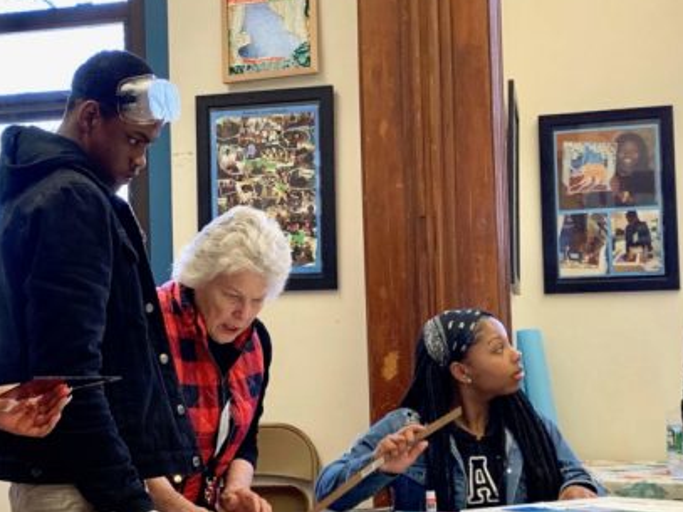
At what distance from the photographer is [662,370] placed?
9.69ft

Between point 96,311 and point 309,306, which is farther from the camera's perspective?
point 309,306

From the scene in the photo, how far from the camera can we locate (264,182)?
8.46ft

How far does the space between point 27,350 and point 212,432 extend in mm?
418

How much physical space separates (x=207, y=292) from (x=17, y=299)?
1.37ft

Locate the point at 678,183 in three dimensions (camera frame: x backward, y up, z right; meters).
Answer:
(-2.94, 0.24, 1.11)

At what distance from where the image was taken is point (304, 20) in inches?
101

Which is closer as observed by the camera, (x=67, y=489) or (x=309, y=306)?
(x=67, y=489)

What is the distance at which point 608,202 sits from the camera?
299 centimetres

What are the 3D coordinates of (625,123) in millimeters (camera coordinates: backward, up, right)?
(-2981, 440, 941)

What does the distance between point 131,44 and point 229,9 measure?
0.61 meters

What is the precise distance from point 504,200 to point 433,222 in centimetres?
25

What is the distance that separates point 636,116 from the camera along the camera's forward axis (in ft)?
9.74

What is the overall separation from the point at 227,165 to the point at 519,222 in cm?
100

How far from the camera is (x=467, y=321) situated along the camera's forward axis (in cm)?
194

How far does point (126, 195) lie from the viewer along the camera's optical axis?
2920 mm

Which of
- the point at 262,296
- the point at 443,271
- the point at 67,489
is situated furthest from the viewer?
the point at 443,271

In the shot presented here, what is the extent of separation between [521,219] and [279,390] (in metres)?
1.05

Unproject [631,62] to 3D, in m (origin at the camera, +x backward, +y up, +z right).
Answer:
(-3.01, 0.64, 0.97)

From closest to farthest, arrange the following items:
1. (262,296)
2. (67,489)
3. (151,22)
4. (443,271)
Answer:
1. (67,489)
2. (262,296)
3. (443,271)
4. (151,22)

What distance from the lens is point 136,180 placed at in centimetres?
287

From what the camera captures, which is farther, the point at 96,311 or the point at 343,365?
the point at 343,365

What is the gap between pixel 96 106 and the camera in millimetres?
1346
